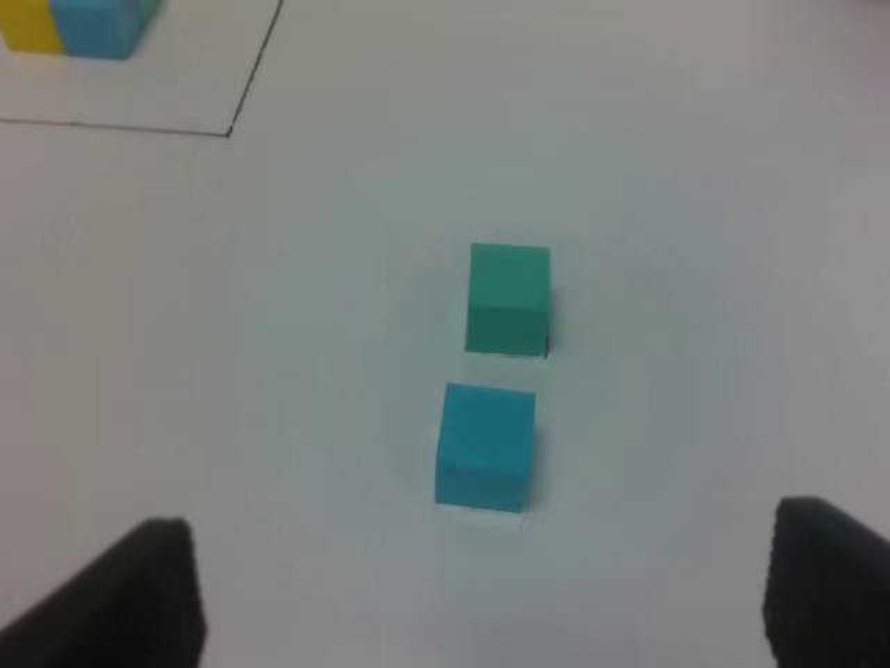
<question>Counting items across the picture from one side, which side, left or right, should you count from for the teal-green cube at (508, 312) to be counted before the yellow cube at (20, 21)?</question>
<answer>Right.</answer>
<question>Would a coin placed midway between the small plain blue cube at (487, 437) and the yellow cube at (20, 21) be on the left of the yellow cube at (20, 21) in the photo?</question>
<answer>No.</answer>
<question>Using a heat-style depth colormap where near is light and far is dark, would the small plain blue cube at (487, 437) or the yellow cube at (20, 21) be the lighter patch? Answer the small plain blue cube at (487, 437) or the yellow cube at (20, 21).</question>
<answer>The small plain blue cube.</answer>
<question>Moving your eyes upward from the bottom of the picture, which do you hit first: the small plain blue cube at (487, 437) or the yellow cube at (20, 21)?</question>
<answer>The small plain blue cube.</answer>
